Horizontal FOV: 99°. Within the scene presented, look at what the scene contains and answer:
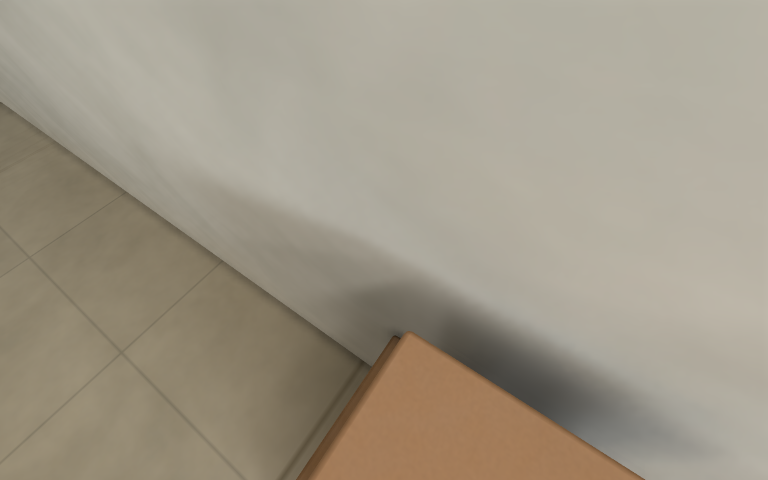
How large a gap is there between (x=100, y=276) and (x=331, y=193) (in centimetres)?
160.7

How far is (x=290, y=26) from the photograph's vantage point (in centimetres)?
28.4

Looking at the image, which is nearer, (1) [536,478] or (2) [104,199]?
(1) [536,478]

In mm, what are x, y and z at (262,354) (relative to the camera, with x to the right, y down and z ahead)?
(-463, 437, 1264)

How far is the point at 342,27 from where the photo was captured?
0.254 meters

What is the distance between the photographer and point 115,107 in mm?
771

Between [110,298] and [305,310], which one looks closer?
[305,310]

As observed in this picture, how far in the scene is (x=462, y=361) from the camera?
0.622m

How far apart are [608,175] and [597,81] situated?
63mm

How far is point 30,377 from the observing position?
1.248 m

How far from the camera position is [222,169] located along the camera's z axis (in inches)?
25.34

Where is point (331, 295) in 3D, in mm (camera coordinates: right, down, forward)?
(-133, 140, 837)

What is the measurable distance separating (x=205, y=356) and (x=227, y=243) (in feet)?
1.534

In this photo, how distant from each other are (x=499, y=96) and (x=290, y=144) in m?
0.285

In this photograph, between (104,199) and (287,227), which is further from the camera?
(104,199)

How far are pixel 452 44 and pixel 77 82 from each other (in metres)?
1.024

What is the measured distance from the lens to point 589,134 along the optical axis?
0.205m

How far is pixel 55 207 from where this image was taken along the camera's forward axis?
1.750 m

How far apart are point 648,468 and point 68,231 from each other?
2.311 m

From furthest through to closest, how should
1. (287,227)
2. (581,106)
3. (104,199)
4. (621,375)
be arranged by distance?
(104,199), (287,227), (621,375), (581,106)

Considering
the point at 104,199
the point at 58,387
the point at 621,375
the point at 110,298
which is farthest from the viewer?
the point at 104,199

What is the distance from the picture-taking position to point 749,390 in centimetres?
27.4

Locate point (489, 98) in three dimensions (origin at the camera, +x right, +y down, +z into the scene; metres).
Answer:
(0.072, -0.097, 0.226)
